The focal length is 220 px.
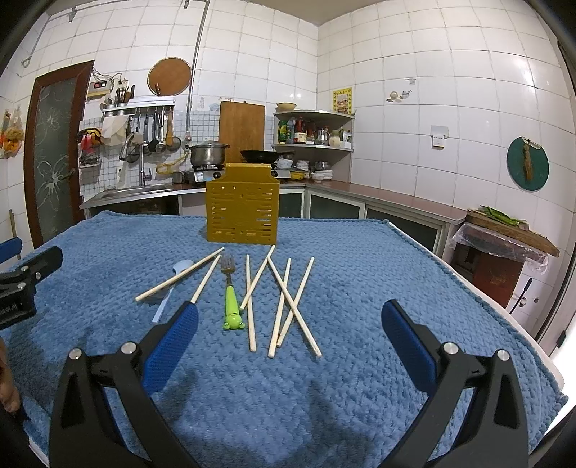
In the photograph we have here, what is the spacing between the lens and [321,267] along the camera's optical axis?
1.261 ft

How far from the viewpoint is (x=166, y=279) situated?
305 mm

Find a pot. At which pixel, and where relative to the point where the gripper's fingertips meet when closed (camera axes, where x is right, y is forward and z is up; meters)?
[209,155], offset (-0.526, 1.205, 0.573)

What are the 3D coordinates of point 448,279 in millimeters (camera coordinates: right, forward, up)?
(308, 343, -83)

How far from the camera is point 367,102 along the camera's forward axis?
1630mm

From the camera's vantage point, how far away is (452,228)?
831 millimetres

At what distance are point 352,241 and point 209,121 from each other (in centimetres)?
165.9

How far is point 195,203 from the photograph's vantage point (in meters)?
1.246

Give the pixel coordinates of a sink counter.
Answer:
(137, 191)

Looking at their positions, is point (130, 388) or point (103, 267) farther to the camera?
point (103, 267)

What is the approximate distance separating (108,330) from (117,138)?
1.575m

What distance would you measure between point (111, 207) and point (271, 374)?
130.1cm

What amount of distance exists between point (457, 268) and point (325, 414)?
4.804 ft

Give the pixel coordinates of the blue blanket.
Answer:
(360,288)

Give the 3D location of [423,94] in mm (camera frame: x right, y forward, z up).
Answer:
(1026, 1194, 1084)

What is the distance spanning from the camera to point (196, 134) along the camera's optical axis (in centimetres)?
156.6

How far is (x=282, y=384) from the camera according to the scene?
0.165 meters

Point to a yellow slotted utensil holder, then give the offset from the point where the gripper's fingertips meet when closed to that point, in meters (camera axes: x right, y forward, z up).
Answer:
(242, 212), offset (-0.095, 0.316, 0.084)

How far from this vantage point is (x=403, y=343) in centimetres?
7.9

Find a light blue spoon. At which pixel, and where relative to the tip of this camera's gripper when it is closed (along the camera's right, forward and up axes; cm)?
(169, 288), offset (-17.2, 15.0, -3.8)

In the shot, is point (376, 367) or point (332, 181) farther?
point (332, 181)

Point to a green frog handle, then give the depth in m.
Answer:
[231,299], 0.268 m

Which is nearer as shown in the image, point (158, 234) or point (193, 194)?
point (158, 234)
